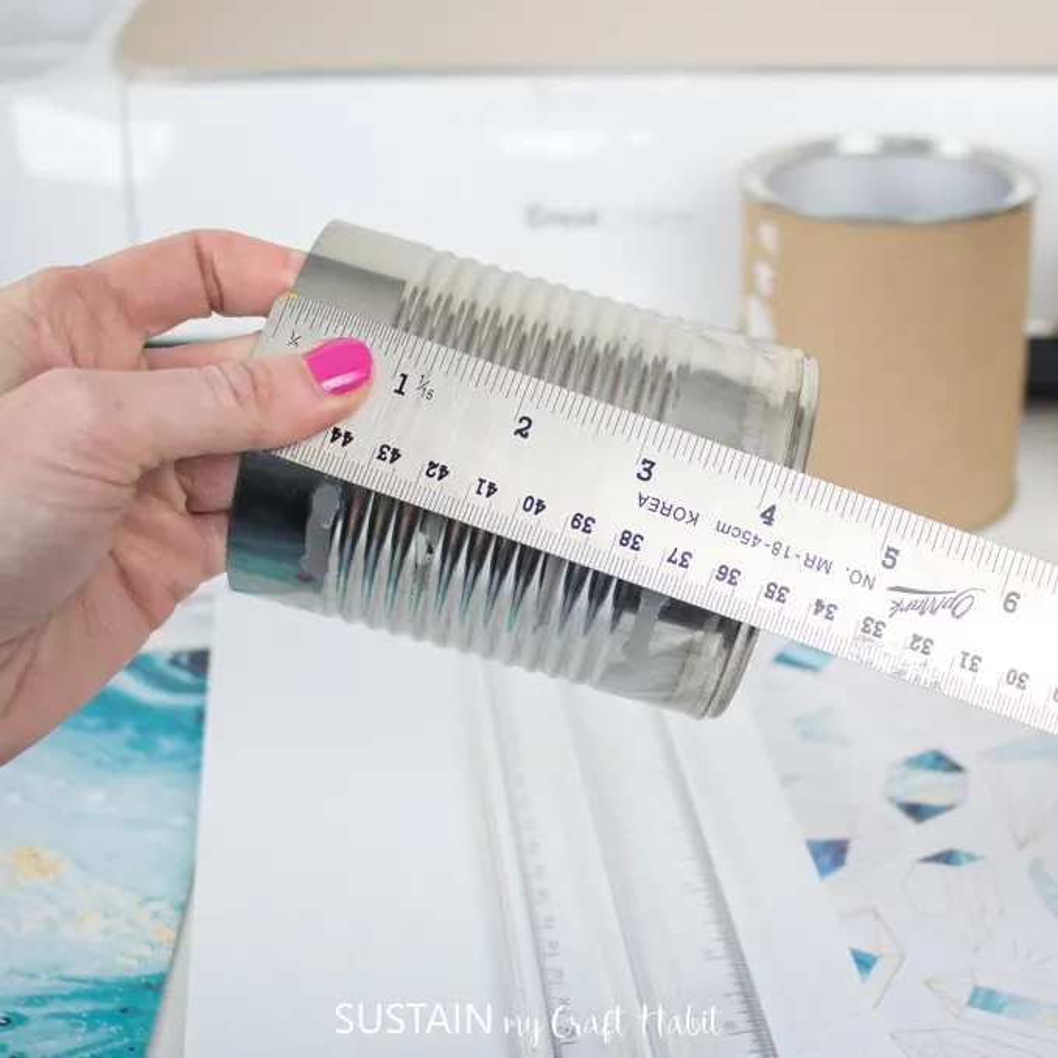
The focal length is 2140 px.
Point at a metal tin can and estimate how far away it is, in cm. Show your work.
Location: (490, 568)
Endpoints: (238, 479), (803, 465)
Size in pixels = √((803 − 238)² + (479 − 465)²) = 565 px
Actual size ≈ 11.1 cm
Depth = focal length × actual size ÷ size in pixels = 2140 × 11.1 ÷ 565 = 42.0 cm
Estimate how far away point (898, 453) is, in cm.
53.9
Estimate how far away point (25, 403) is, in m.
0.407
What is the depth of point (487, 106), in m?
0.585
